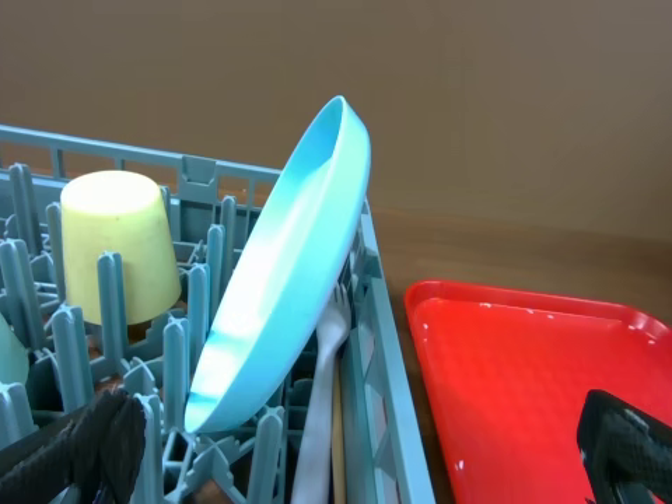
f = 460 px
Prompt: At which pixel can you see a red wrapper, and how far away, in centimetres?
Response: This image doesn't seem to have a red wrapper in it.

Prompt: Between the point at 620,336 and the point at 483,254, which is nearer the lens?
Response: the point at 620,336

